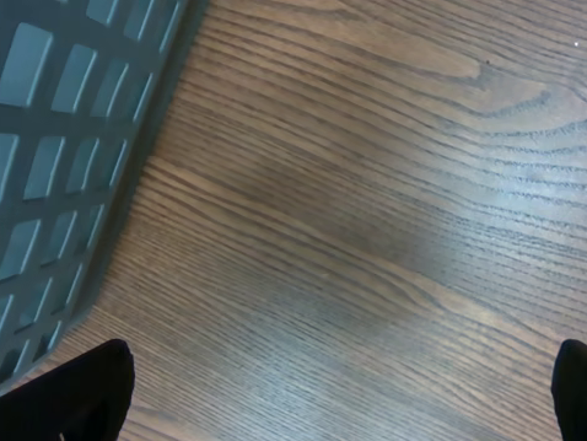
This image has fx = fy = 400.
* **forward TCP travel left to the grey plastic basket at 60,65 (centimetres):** 8.2
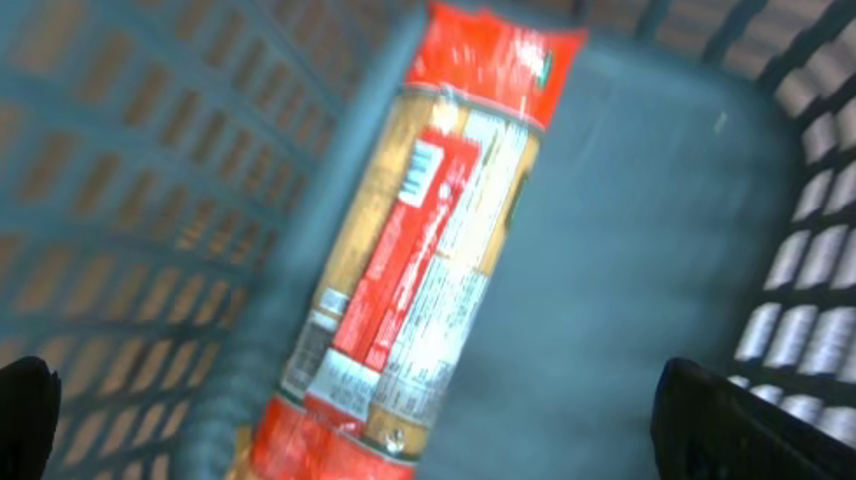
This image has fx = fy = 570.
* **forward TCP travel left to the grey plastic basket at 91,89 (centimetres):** 10.3
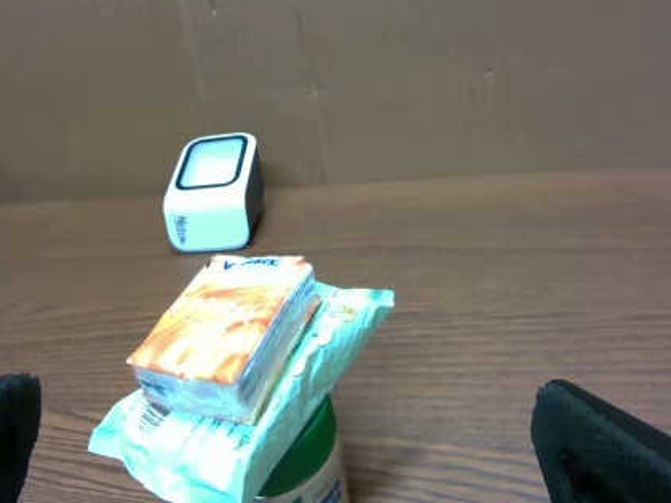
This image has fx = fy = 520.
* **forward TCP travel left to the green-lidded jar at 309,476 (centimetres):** 7.8
